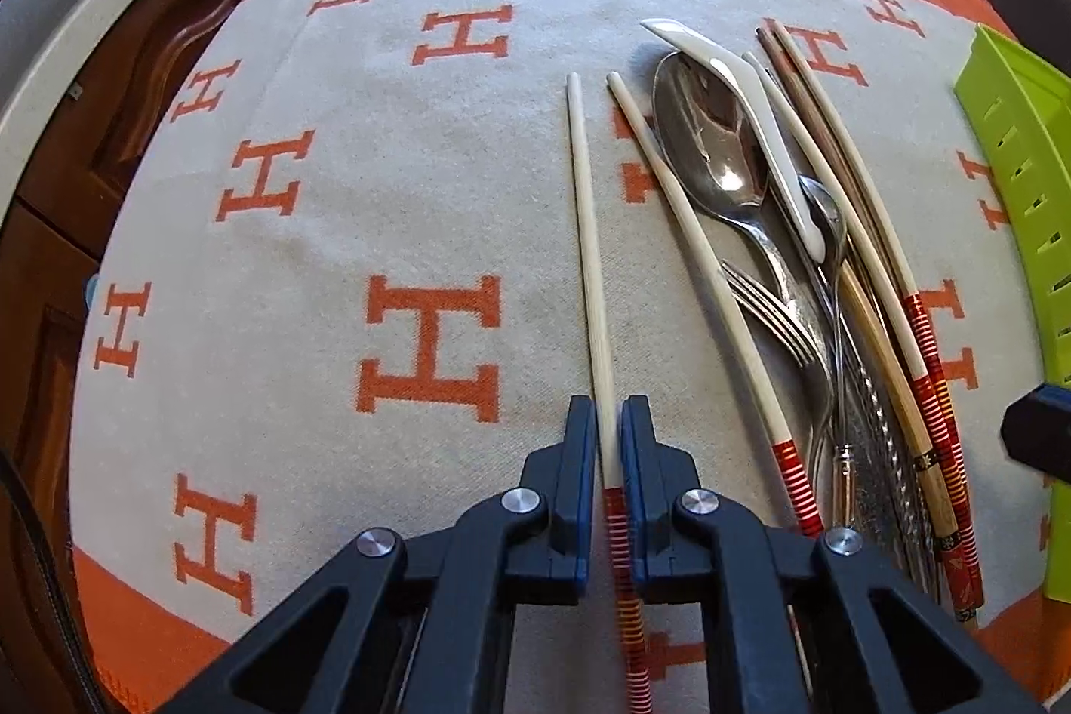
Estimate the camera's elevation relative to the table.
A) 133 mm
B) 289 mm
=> A)
